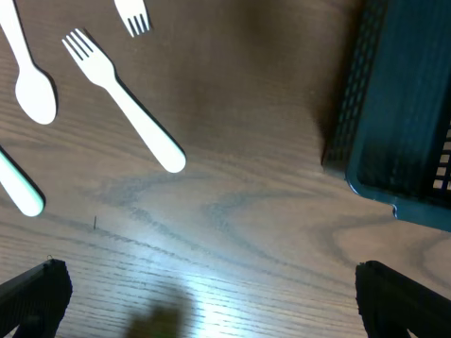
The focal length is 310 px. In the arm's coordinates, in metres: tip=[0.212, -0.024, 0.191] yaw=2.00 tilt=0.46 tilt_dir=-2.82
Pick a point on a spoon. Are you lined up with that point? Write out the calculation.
Spoon: at (34, 92)
Where the gripper would land: (196, 204)
Error right in the image ≈ -0.154 m
Error up in the image ≈ 0.105 m
Image right, in the arm's axes = (cos(yaw), sin(yaw)) = (cos(2.00), sin(2.00)) = (-0.416, 0.909)
Image up, in the arm's axes = (-sin(yaw), cos(yaw)) = (-0.909, -0.416)
Move = error right · image right + error up · image up = -0.154 · (-0.416, 0.909) + 0.105 · (-0.909, -0.416) = (-0.031, -0.184) m
New position = tip + move = (0.212, -0.024) + (-0.031, -0.184) = (0.181, -0.208) m
Length of the move = √((-0.031)² + (-0.184)²) = 0.187 m
Lined up (within 0.02 m)? 0.187 ≥ 0.02, so no
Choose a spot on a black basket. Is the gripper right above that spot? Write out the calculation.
Black basket: at (417, 148)
Where the gripper would land: (196, 204)
Error right in the image ≈ 0.216 m
Error up in the image ≈ 0.056 m
Image right, in the arm's axes = (cos(yaw), sin(yaw)) = (cos(2.00), sin(2.00)) = (-0.416, 0.909)
Image up, in the arm's axes = (-sin(yaw), cos(yaw)) = (-0.909, -0.416)
Move = error right · image right + error up · image up = 0.216 · (-0.416, 0.909) + 0.056 · (-0.909, -0.416) = (-0.141, 0.173) m
New position = tip + move = (0.212, -0.024) + (-0.141, 0.173) = (0.071, 0.149) m
Length of the move = √((-0.141)² + 0.173²) = 0.223 m
Lined up (within 0.02 m)? 0.223 ≥ 0.02, so no
